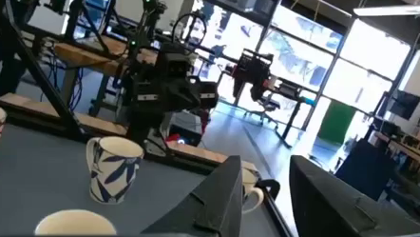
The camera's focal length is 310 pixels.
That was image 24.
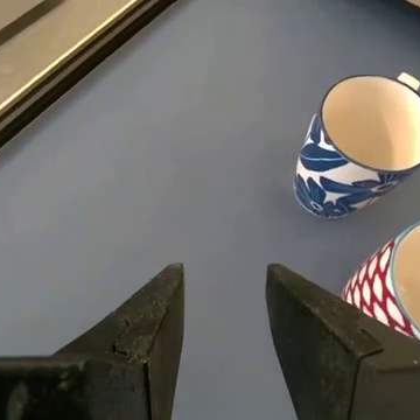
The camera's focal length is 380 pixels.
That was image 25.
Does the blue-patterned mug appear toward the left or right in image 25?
right
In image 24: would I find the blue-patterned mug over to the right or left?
left
